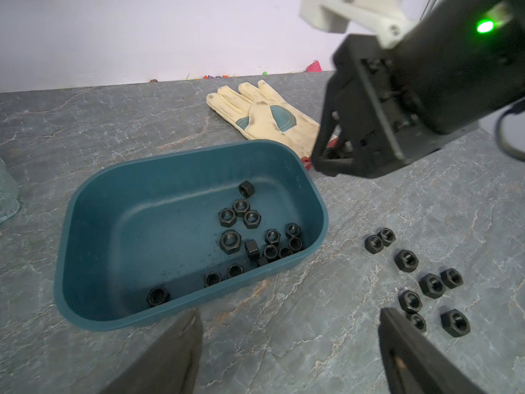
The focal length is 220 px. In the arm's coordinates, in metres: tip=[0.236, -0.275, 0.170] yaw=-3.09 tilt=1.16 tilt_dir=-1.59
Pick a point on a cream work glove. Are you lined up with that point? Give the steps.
Cream work glove: pixel (270, 116)
Going straight down, the gripper lands at: (264, 357)
Offset right in the picture: about -0.010 m, after correcting for the viewing angle (in raw pixels, the point is right of the landing spot)
Offset up in the picture: about 0.347 m
Picture right, in the arm's axes = (cos(yaw), sin(yaw)) = (cos(-3.09), sin(-3.09)) = (-0.999, -0.052)
Picture up, in the arm's axes = (-sin(yaw), cos(yaw)) = (0.052, -0.999)
Move = offset right * picture right + offset up * picture up = -0.010 * (-0.999, -0.052) + 0.347 * (0.052, -0.999) = (0.028, -0.346) m
New position = tip + move = (0.236, -0.275) + (0.028, -0.346) = (0.264, -0.621) m
Length of the move = sqrt(0.028^2 + (-0.346)^2) = 0.347 m
Lined up (within 0.02 m)? 0.347 >= 0.02, so no
